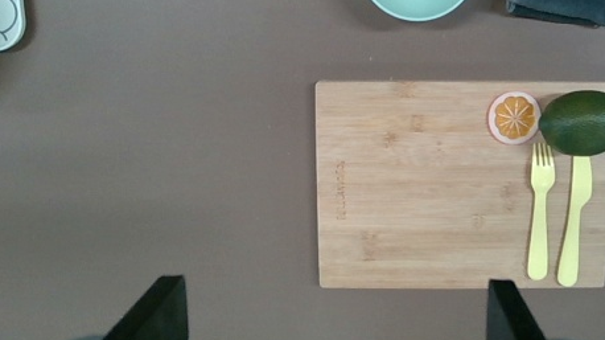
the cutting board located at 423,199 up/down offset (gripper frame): 91 millimeters down
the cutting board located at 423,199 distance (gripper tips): 413 millimeters
